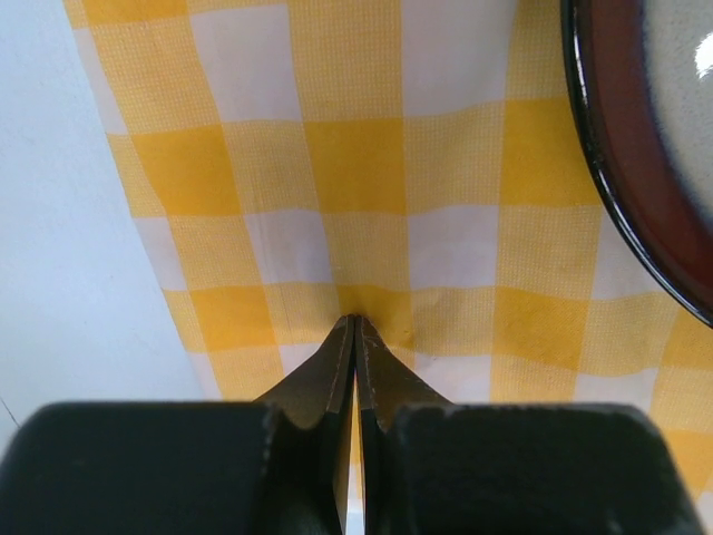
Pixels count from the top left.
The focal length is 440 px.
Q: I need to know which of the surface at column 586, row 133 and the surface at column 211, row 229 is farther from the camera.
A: the surface at column 211, row 229
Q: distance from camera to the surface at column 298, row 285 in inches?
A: 5.9in
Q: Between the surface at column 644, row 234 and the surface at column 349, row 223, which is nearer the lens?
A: the surface at column 644, row 234
